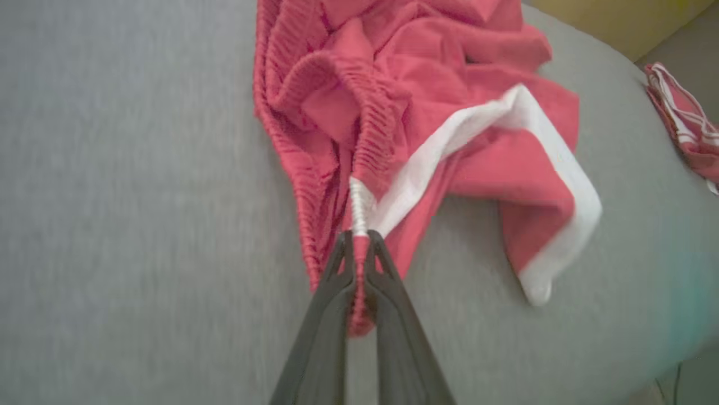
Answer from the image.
The z-distance from the camera to the garment located at (427, 112) is 14.4 centimetres.
The point at (315, 18) appears at a camera distance of 14.2 centimetres.
The depth of the point at (180, 72) is 13.3 centimetres.
